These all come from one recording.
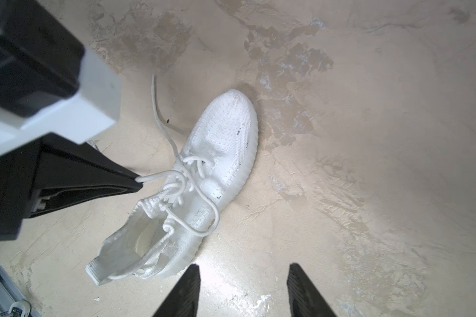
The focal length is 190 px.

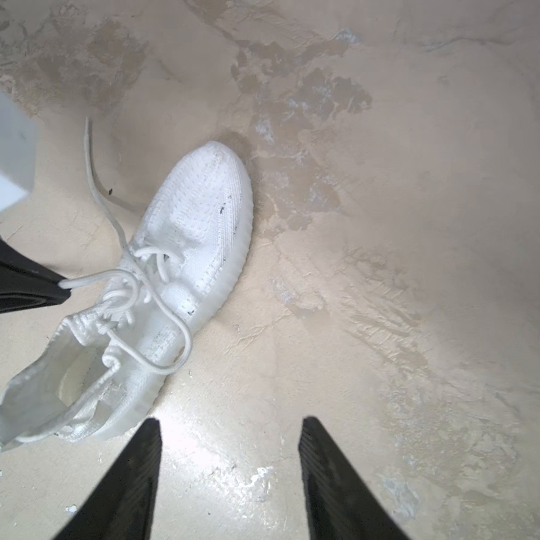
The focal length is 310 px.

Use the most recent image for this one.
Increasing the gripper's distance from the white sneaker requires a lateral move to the right.
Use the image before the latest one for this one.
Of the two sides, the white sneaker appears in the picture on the left.
